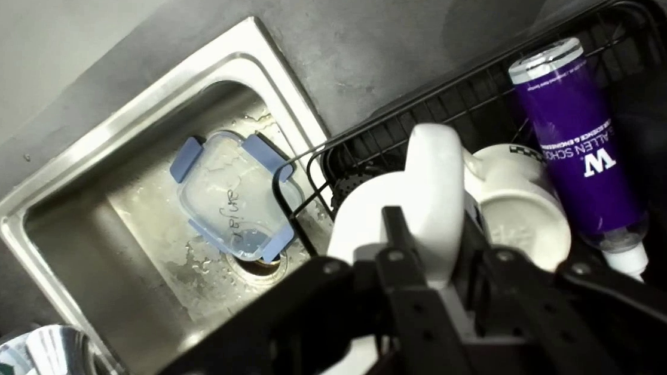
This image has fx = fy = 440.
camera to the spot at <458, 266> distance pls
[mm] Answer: 152
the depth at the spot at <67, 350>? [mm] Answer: 421
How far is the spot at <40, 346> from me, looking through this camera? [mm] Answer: 428
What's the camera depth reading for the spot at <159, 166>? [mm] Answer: 682
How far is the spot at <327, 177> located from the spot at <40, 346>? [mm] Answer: 318
